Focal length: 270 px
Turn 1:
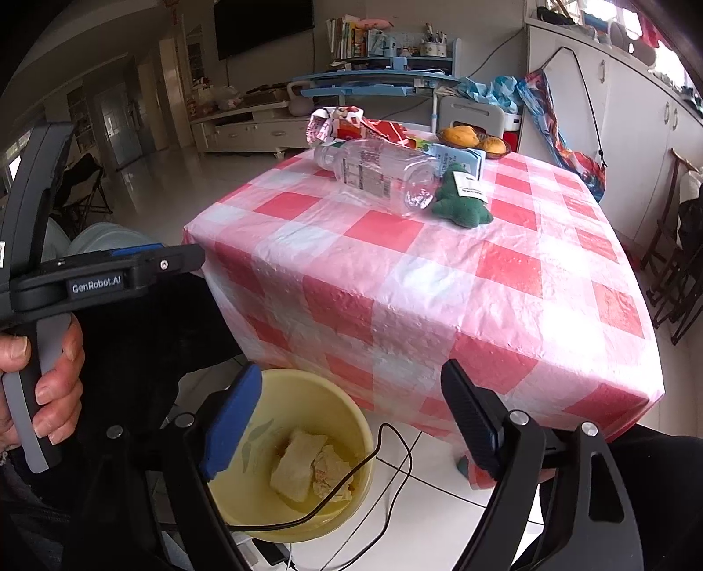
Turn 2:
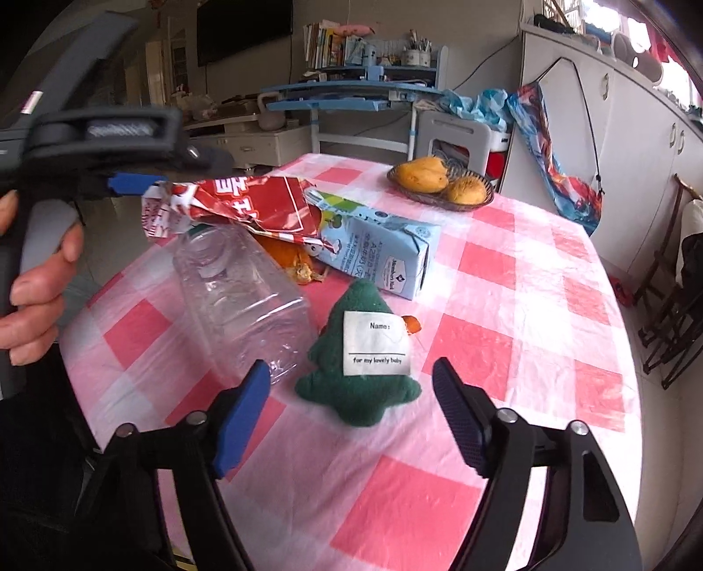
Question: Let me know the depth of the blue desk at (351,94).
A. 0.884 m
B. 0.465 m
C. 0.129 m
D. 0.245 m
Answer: A

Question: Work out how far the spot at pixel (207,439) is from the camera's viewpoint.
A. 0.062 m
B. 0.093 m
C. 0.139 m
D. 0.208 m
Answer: A

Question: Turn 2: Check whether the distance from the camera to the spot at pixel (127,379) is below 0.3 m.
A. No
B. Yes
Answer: B

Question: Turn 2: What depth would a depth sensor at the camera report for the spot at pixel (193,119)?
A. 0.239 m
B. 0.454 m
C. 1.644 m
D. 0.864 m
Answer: C

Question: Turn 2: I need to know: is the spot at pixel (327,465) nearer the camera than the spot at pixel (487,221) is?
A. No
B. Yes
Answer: B

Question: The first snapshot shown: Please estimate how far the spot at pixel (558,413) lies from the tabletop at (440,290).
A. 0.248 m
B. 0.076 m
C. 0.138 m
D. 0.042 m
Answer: C

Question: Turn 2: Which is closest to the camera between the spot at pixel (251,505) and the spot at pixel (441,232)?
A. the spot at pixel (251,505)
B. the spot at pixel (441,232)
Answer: A

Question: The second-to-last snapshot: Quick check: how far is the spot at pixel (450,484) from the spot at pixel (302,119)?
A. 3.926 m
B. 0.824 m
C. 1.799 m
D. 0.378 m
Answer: C

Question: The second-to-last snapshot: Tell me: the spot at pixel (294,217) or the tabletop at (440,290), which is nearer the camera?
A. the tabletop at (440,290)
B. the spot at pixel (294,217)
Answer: A

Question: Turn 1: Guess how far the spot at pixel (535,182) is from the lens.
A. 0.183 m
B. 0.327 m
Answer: B

